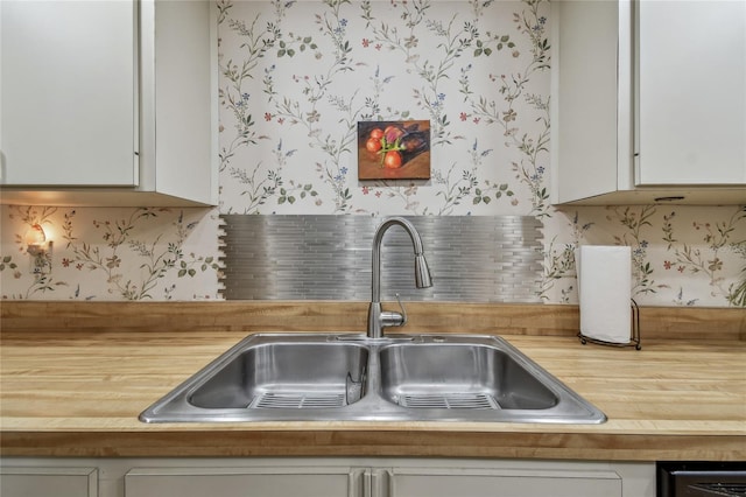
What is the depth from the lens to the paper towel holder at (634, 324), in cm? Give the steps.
Edges: (578, 334), (640, 334)
True size across the line of sight ≈ 21.1 cm
Apparent size = 640 - 578 = 62 px
Focal length ≈ 360 px
Distance from the camera = focal length * true size / apparent size = 360 * 21.1 / 62 = 122.5 cm
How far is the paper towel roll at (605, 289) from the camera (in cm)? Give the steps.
Edges: (605, 245), (605, 342)
True size across the line of sight ≈ 30.4 cm
Apparent size = 342 - 245 = 97 px
Distance from the camera = focal length * true size / apparent size = 360 * 30.4 / 97 = 112.8 cm
